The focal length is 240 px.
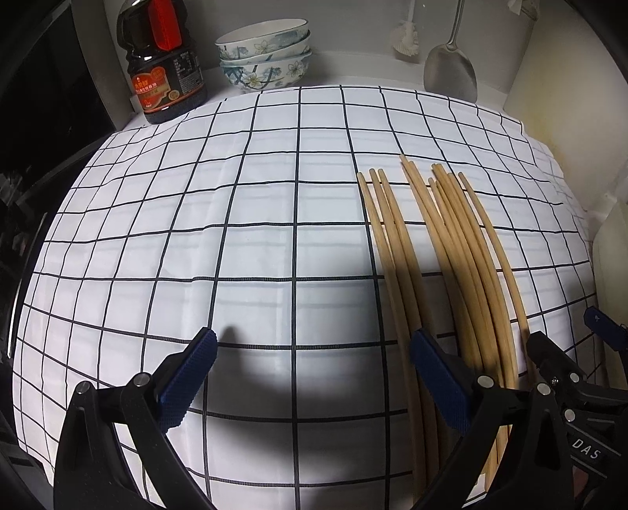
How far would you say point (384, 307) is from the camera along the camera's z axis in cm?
12.9

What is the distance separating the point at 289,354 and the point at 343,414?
42 millimetres

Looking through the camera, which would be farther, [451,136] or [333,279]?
[451,136]

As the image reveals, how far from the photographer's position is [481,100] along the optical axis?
0.977ft

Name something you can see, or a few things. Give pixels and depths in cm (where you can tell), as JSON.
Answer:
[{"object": "soy sauce bottle", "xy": [165, 66]}, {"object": "white checked cloth", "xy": [235, 235], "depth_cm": 15.1}, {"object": "brush", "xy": [406, 37]}, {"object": "metal spatula", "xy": [451, 74]}]

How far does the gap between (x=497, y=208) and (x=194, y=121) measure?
1.057 feet

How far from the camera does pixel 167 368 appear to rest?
0.230 ft

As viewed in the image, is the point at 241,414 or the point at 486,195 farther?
the point at 486,195

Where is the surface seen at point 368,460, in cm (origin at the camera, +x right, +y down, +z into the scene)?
(2.8, 10.1, 8.9)

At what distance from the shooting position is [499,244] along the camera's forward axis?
14.6 centimetres

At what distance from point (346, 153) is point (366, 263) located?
0.105 meters

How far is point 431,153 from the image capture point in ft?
0.640

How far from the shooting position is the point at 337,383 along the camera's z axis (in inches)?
4.34

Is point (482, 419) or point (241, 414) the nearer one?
point (482, 419)

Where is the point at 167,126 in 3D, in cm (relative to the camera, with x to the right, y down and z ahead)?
(-18.4, -17.1, 22.7)

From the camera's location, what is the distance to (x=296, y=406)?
10.4 centimetres

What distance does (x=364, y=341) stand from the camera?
0.120 meters

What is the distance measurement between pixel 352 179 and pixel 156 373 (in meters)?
0.173
